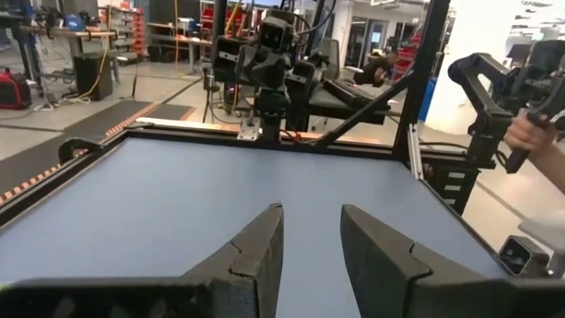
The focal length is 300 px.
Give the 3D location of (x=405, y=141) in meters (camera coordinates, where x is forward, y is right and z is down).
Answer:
(0.816, 0.337, -0.048)

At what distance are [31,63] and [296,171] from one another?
4.235m

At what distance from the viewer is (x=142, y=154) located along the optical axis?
27.70 inches

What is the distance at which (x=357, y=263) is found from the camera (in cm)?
8.8

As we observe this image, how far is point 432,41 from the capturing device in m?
0.678

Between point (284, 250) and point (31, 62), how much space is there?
441.4 cm

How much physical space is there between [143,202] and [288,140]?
1.420ft

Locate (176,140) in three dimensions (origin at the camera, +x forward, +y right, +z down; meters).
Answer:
(0.797, -0.281, -0.049)

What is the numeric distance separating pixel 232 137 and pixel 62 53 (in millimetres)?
4496

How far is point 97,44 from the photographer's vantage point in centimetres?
402.7

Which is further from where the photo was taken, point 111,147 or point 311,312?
point 111,147

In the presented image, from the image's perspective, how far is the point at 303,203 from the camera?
59.4 cm

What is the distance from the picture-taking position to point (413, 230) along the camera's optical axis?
0.549 metres

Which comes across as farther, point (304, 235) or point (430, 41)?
point (430, 41)

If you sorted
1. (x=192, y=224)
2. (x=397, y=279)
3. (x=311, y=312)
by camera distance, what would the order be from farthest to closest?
(x=192, y=224) > (x=311, y=312) > (x=397, y=279)

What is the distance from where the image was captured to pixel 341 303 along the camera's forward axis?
14.85 inches

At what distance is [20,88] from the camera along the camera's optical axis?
10.462 ft

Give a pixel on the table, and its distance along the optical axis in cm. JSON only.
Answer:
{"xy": [311, 240], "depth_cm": 49.1}
